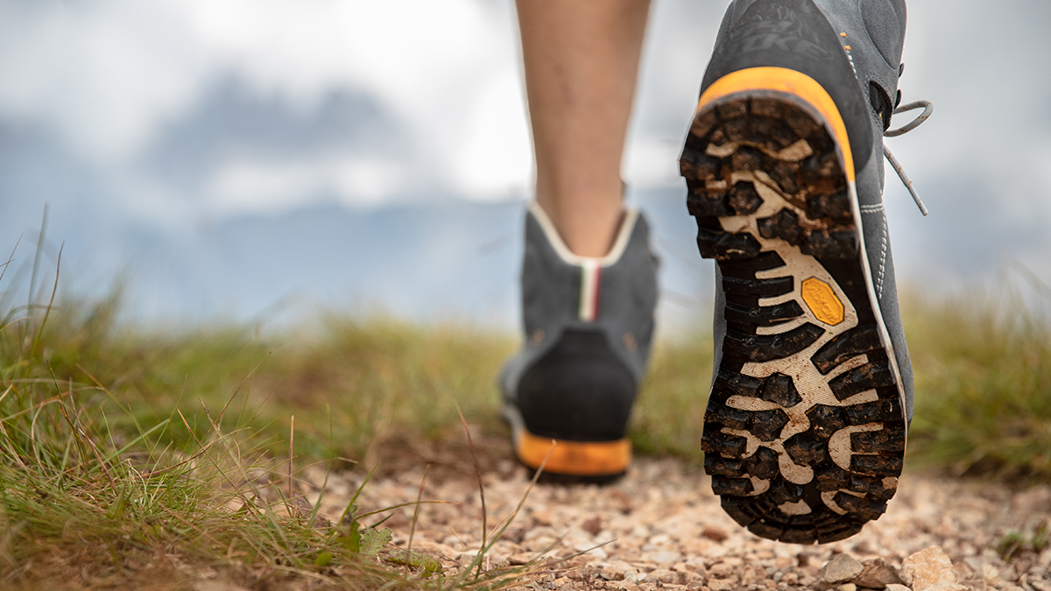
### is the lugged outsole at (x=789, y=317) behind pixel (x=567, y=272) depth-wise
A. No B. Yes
A

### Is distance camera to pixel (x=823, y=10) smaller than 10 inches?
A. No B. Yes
A

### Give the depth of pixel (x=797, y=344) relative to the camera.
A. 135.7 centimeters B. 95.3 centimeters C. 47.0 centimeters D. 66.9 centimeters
C

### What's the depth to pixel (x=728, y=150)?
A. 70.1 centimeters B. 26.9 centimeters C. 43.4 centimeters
C

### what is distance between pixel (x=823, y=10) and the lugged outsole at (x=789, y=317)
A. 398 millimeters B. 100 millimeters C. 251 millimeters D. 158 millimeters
D

